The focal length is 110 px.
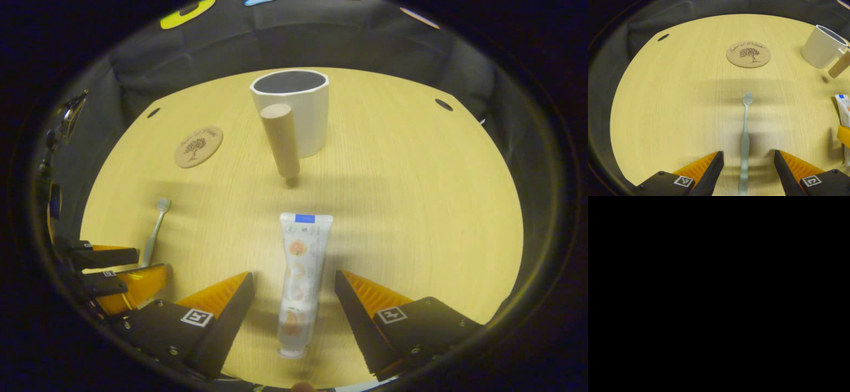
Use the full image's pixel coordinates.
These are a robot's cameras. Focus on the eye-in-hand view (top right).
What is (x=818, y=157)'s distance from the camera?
9.9cm

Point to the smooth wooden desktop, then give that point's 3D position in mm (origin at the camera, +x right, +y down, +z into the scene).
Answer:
(673, 95), at (-89, -7, 202)

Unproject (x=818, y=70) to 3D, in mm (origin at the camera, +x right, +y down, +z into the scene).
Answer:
(217, -84, 166)

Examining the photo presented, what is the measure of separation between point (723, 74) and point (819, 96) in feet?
0.632

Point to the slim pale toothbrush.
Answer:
[745,140]

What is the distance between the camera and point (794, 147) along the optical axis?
0.120 meters

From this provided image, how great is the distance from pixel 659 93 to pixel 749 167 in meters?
0.231

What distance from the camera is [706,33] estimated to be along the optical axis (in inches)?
11.22

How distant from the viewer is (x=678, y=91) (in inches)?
7.99

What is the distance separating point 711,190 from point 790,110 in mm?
170

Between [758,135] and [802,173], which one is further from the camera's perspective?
[758,135]

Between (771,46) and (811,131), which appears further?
(771,46)

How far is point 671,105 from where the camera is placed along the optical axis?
19.3 centimetres

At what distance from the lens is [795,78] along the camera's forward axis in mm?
167

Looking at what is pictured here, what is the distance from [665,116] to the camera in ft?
0.617

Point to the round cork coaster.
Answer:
(748, 54)

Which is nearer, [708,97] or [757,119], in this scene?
[757,119]

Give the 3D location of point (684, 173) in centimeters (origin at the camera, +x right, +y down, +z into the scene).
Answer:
(-4.3, 8.3, 8.2)

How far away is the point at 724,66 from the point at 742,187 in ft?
0.784

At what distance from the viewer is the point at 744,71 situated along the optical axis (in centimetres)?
19.2
